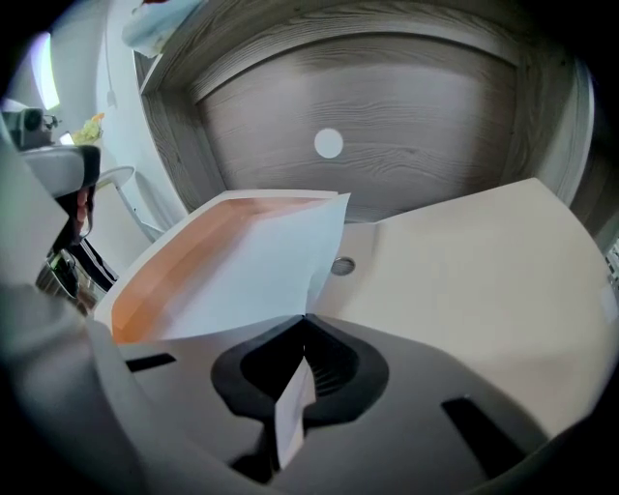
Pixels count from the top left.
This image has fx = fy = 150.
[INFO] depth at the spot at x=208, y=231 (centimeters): 21
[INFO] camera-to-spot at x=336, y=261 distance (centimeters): 18
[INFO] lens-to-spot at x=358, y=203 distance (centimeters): 28
